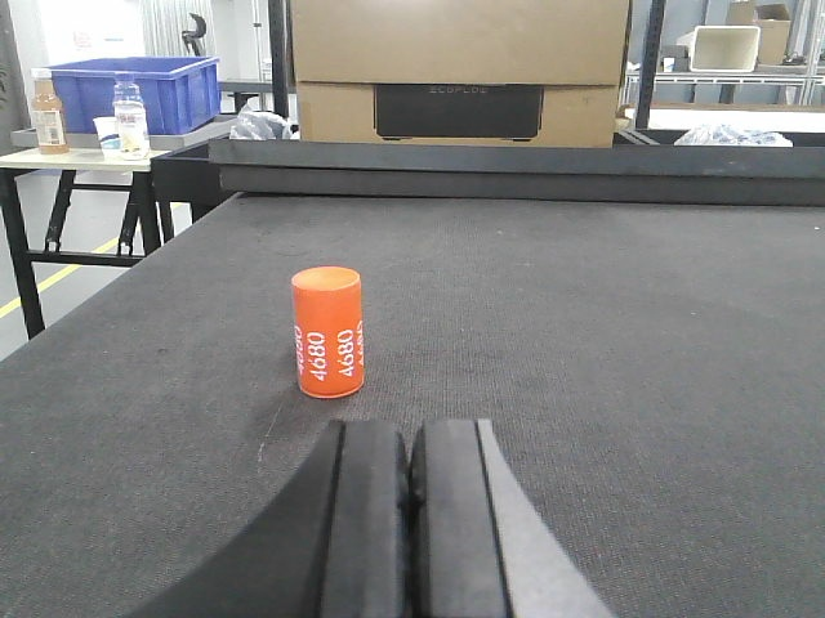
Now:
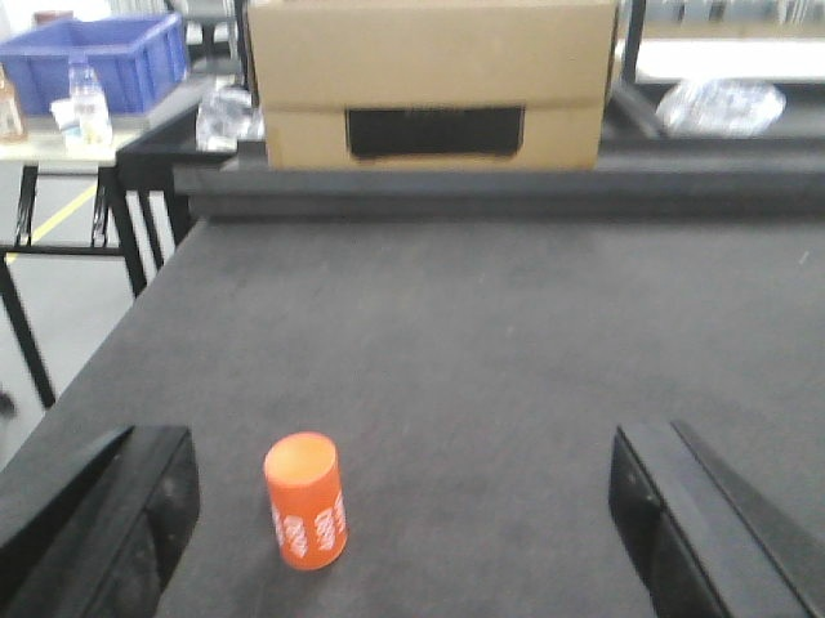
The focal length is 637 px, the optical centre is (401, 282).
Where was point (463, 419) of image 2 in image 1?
[480, 314]
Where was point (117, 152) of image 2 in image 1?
[153, 159]
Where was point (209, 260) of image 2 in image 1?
[237, 217]
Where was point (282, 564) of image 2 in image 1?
[300, 394]
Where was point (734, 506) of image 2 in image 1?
on the gripper
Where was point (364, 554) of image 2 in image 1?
[381, 391]
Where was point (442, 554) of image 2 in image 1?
[459, 394]
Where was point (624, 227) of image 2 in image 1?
[638, 206]
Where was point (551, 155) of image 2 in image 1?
[567, 139]
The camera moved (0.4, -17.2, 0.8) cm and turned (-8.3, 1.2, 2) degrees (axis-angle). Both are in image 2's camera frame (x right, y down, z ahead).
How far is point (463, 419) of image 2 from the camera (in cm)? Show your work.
In image 1: (480, 314)
Lens distortion: small
Corrected for the turn = (480, 314) rotated by (8.3, -1.2, -2) degrees = (466, 219)
Shift in y = 219 - 419 = -200 px
Pixels from centre = 219 - 282 = -63 px
Depth = (focal length * move down - pixels from centre * move ahead) / shift = (637 * (-17.2) - (-63) * 0.8) / (-200) = (-10956.4 - (-50.4)) / (-200) = -10906 / (-200) = 54.5 cm
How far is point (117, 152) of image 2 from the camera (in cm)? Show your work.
In image 1: (153, 159)
Lens distortion: small
Corrected for the turn = (153, 159) rotated by (8.3, -1.2, -2) degrees = (121, 68)
Shift in y = 68 - 152 = -84 px
Pixels from centre = 68 - 282 = -214 px
Depth = (focal length * move down - pixels from centre * move ahead) / shift = (637 * (-17.2) - (-214) * 0.8) / (-84) = (-10956.4 - (-171.2)) / (-84) = -10785.2 / (-84) = 128.4 cm
